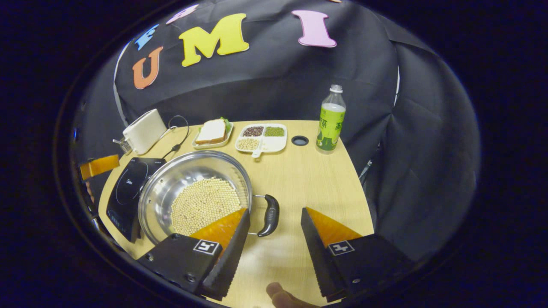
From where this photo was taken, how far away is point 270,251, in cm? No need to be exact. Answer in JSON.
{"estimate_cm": 20}
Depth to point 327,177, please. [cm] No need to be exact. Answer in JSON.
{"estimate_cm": 32}
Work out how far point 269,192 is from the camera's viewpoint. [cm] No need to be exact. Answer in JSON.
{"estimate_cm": 30}
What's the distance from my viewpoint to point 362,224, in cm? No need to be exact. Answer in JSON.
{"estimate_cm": 21}
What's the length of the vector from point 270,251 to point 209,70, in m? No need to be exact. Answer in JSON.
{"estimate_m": 0.78}
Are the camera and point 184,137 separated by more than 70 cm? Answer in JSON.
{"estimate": false}
